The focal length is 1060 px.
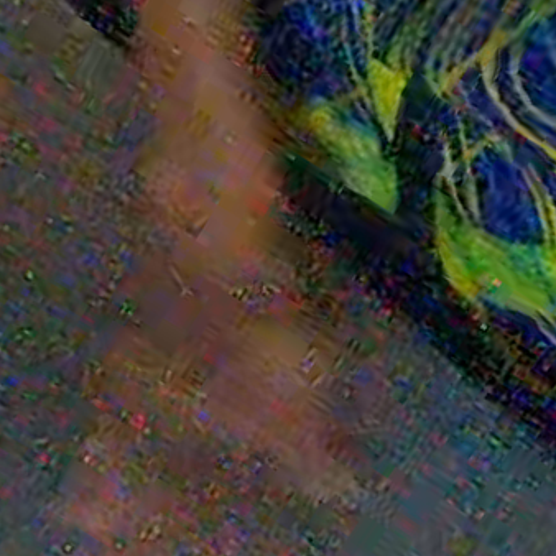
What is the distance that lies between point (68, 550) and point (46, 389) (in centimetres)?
7.1

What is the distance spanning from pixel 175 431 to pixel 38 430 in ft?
0.20

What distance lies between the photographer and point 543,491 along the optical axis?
0.42 m

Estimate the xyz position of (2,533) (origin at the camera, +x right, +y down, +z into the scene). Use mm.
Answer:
(-119, 110, 446)

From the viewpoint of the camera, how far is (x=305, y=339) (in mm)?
463

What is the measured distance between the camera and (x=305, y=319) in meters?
0.46

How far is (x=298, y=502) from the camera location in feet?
1.47

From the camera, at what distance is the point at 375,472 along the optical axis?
0.45m

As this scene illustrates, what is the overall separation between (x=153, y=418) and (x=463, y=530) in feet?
0.46

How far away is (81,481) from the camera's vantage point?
0.46 metres

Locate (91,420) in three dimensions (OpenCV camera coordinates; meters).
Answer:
(-0.082, 0.063, 0.462)

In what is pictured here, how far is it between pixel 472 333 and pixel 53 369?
0.596 feet

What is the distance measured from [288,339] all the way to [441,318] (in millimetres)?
66

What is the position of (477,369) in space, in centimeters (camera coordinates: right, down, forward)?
(8.3, 3.8, 44.3)

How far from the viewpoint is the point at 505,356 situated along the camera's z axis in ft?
1.44

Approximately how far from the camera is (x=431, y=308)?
452mm

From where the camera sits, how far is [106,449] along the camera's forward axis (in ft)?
1.51
